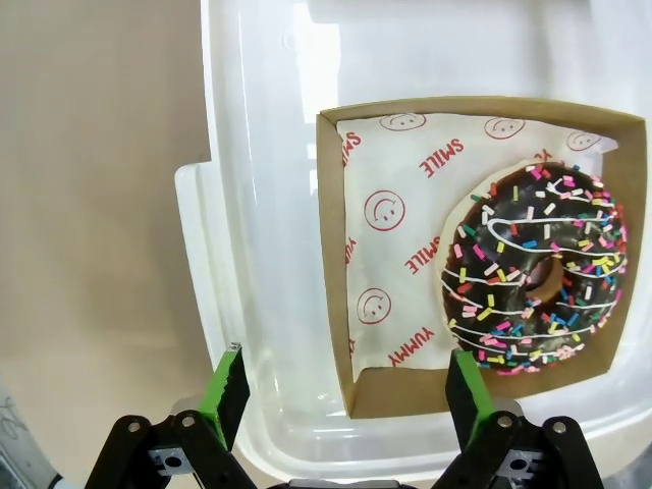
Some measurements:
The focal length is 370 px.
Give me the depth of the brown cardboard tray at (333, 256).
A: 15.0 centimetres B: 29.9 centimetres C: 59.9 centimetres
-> A
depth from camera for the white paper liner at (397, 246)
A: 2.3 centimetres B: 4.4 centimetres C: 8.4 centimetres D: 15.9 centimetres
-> D
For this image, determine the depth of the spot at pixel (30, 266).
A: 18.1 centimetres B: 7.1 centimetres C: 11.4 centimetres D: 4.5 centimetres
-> A
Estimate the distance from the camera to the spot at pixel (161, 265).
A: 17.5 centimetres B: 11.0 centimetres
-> A
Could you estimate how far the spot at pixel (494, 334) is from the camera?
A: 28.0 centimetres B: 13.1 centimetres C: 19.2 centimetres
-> B
